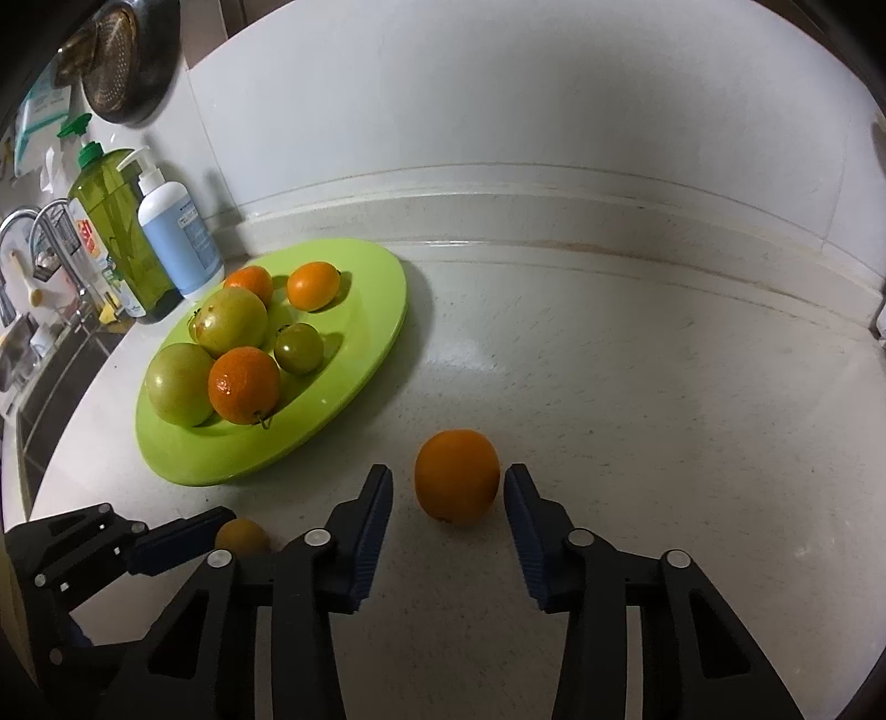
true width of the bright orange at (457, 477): 0.030m
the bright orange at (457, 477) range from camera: 0.110m
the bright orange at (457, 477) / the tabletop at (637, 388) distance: 0.104m
